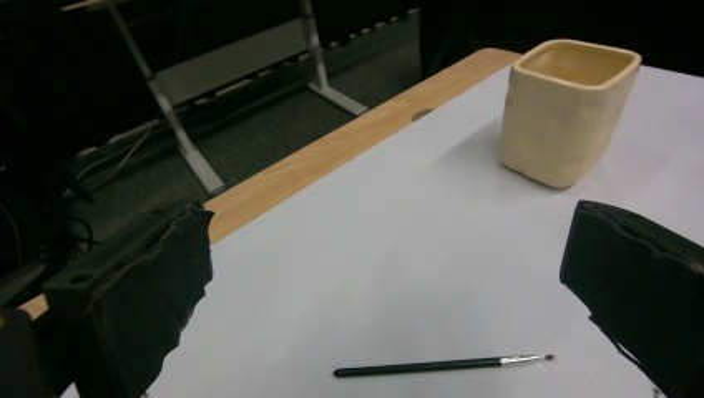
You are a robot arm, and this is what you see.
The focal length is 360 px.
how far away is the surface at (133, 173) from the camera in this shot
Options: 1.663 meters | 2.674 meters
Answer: 1.663 meters
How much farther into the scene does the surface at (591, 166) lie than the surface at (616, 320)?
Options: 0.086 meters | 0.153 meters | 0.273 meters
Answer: 0.273 meters
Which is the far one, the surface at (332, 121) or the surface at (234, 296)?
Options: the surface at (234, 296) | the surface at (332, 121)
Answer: the surface at (332, 121)
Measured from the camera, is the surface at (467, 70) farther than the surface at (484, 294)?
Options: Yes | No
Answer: Yes
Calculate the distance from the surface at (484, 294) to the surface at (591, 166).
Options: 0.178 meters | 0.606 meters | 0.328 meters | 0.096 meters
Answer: 0.178 meters
